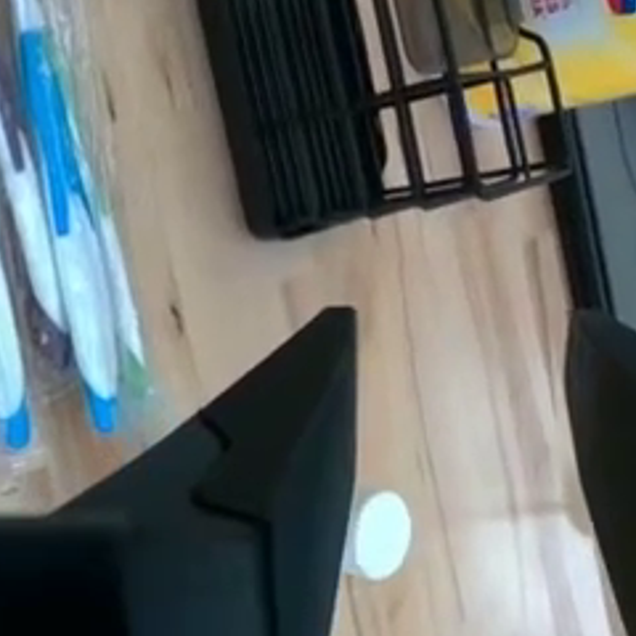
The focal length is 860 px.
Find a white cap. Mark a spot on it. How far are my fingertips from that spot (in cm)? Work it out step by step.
Where the fingertips would meet: at (465, 342), depth ≈ 10.9 cm
White cap: at (377, 528), depth ≈ 22.8 cm
Forward = object depth - fingertip depth = 22.8 - 10.9 = 11.9 cm
Right of the fingertips ≈ -1.2 cm
Down from the fingertips ≈ 7.0 cm
Distance = √(forward² + right² + down²) = √(11.9² + (-1.2)² + 7.0²) = 13.9 cm
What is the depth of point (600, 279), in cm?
54.5
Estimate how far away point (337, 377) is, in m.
0.084
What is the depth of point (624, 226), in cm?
289.5
